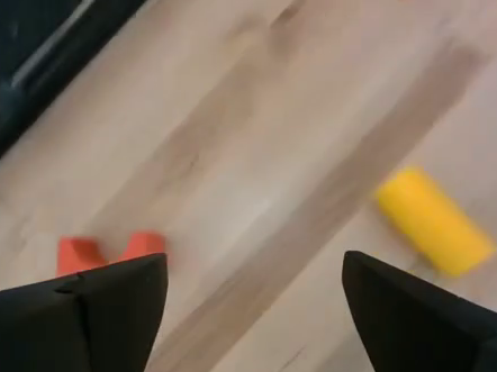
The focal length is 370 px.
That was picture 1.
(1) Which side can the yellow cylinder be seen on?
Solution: right
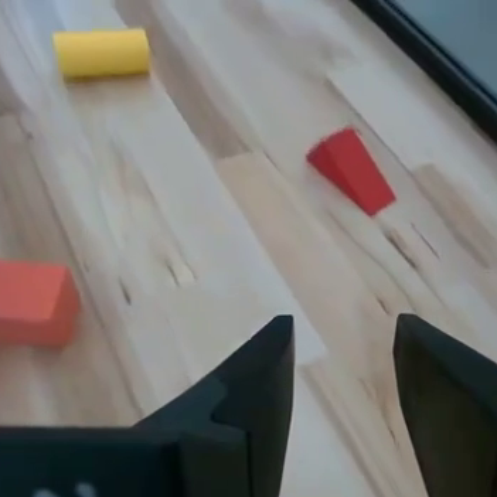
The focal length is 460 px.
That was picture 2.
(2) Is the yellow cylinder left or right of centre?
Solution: left
